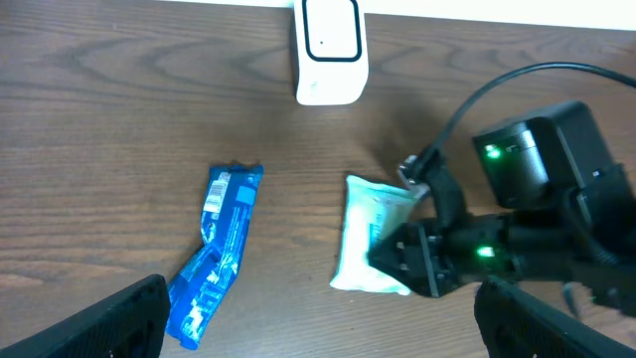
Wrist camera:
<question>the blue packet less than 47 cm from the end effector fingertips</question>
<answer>yes</answer>
